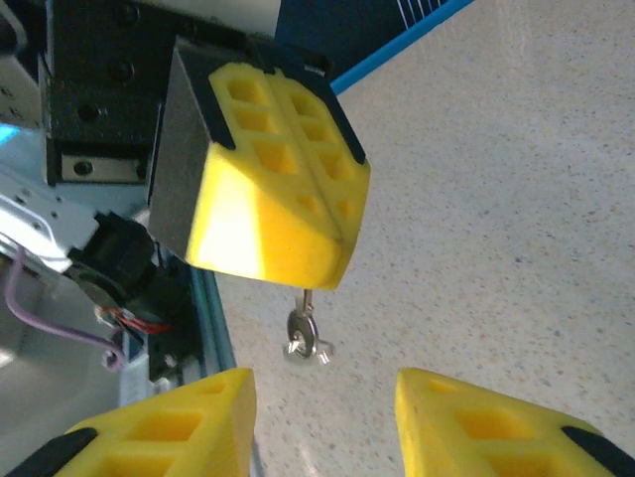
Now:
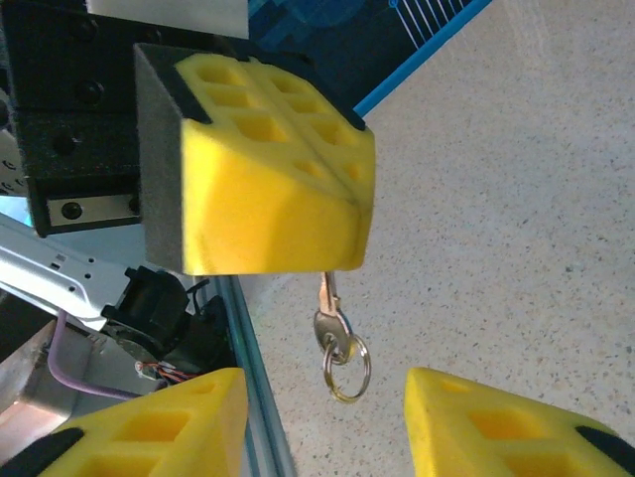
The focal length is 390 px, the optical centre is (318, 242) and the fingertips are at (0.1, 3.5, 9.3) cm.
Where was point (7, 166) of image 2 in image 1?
[5, 94]
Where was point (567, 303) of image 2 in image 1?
[512, 289]
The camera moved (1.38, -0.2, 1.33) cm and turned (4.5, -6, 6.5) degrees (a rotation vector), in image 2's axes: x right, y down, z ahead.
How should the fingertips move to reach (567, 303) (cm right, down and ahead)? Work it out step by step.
Same point in image 1: (512, 289)
Lens distortion: small
Corrected for the turn = (512, 289) rotated by (-4.5, 6, -6.5) degrees = (575, 298)
Disparity in x = 575 - 567 = 8 px, too small to triangulate
Depth by eye ≈ 28.5 cm
Right of the camera ≈ 18.4 cm
Down from the camera ≈ 4.5 cm
From the fingertips = (right, down, depth) - fingertips = (18.4, 4.5, 28.5) - (0.1, 3.5, 9.3) = (18.3, 1.0, 19.2) cm
Between the fingers? no
